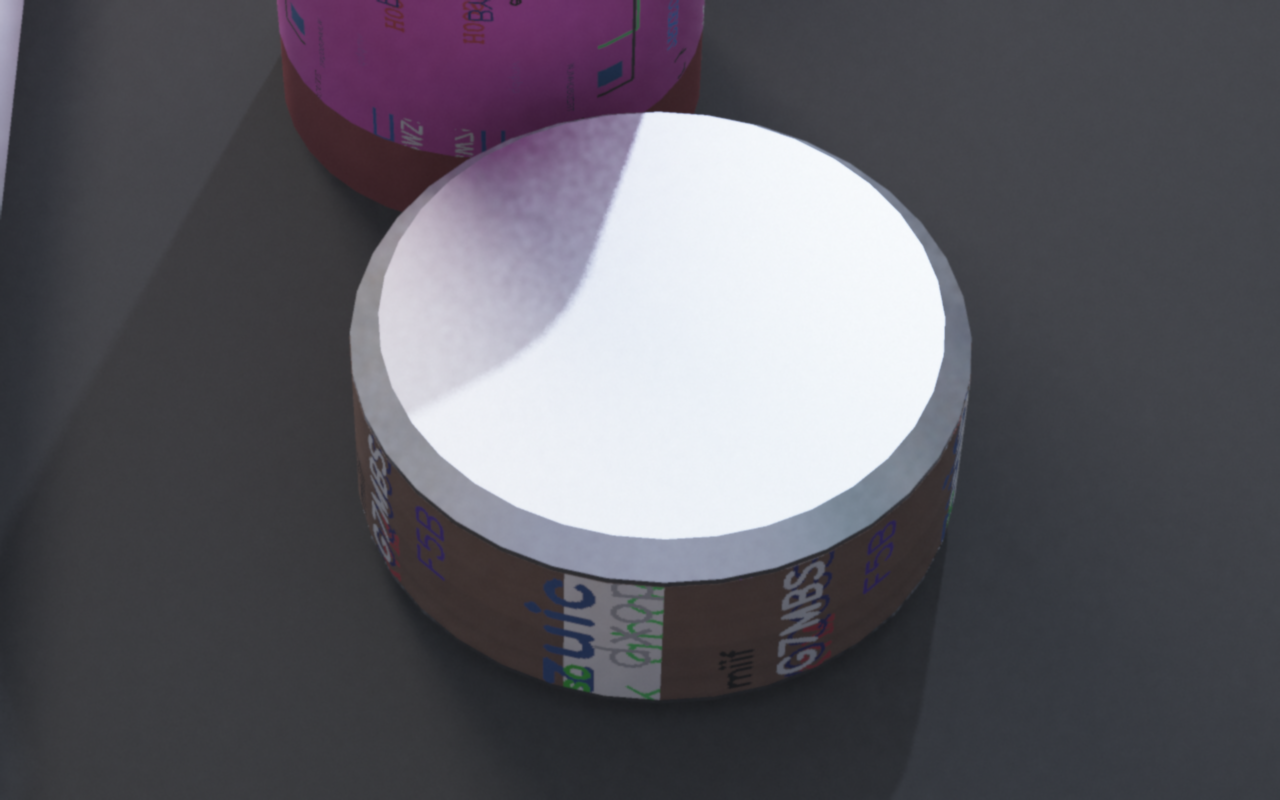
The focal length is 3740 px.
**how about the spot at 631,202, is it farther than 120 centimeters from the camera**
no

**How much is the distance from the spot at 631,202 to the can at 658,405? Measure in centimeters.**
3.7 centimeters

**I want to know how far the spot at 330,1 is from the camera. Measure in centimeters.**
54.2 centimeters

